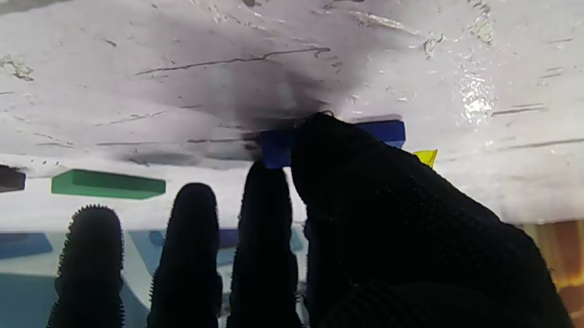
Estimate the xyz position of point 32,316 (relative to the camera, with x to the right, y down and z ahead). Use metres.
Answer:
(-0.335, 0.197, 0.464)

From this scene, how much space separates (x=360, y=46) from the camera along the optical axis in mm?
74

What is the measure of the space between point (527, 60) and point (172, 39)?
0.07 metres

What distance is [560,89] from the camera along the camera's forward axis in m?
0.10

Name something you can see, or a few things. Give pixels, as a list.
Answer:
- blue domino (387,132)

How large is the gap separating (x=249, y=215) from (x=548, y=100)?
0.298ft

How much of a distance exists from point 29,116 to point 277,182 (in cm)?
6.6

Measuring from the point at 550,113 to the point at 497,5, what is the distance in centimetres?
7.4

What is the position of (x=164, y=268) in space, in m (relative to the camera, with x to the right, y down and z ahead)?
(-0.036, 0.029, 0.104)

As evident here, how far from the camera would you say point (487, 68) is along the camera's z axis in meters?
0.09

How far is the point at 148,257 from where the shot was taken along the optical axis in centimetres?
58.3

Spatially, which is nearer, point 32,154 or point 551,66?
point 551,66

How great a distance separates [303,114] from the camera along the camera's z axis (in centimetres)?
10.4

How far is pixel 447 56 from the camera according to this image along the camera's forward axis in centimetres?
8.1

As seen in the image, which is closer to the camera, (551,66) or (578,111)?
(551,66)

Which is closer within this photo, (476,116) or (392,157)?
(392,157)

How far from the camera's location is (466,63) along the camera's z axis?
0.09 meters

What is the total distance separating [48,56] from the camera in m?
0.07
